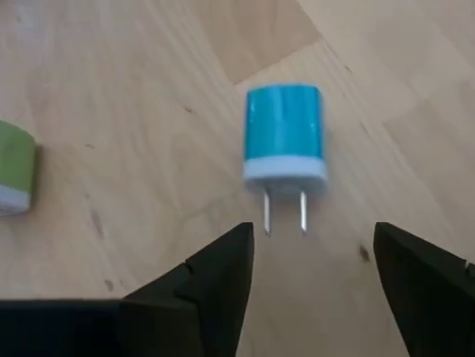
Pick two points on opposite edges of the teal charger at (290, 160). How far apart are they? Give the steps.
Actual size ≈ 2.8 cm
Edge pixels: (243, 160), (325, 160)
Apparent size = 325 - 243 = 82 px
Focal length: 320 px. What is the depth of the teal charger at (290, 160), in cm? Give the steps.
Distance = focal length · actual size / apparent size = 320 · 2.8 / 82 = 10.9 cm
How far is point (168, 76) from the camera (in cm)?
15.6
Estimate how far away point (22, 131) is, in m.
0.139
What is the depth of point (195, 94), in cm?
15.1
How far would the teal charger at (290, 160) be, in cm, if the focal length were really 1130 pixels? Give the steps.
Distance = focal length · actual size / apparent size = 1130 · 2.8 / 82 = 38.6 cm
